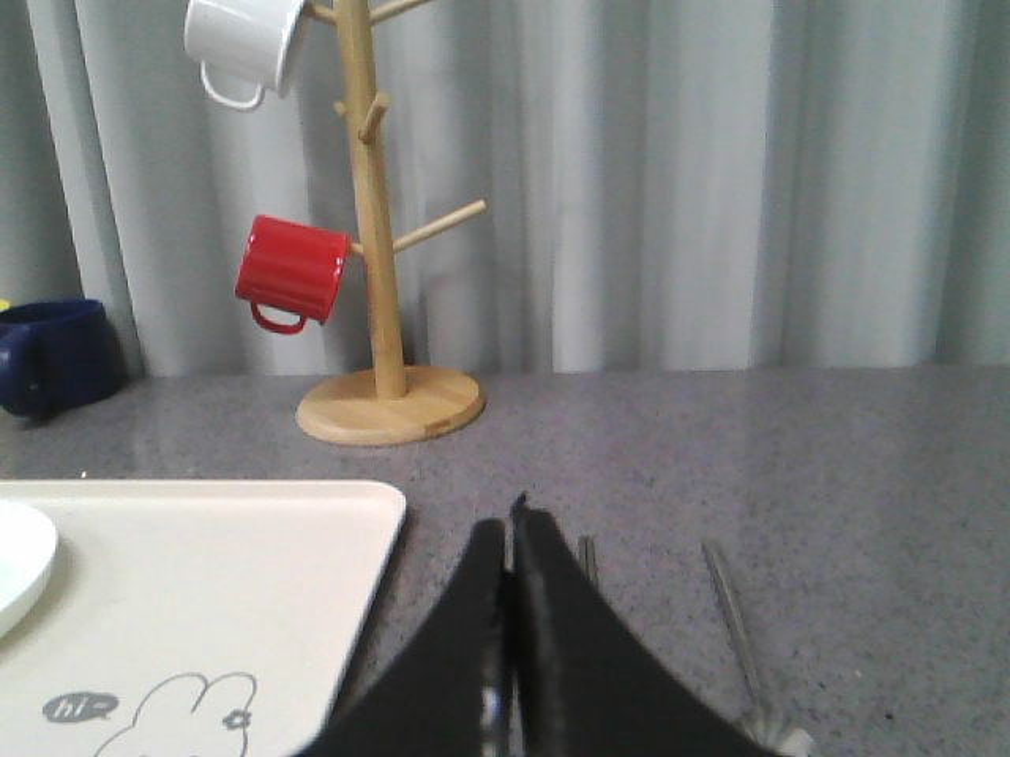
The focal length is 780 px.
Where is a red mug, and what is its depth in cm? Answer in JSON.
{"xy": [289, 273], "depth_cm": 54.7}
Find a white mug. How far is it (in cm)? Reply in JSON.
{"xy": [245, 49], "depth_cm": 50.5}
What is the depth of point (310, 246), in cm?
55.7
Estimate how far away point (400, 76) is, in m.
0.64
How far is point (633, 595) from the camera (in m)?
0.40
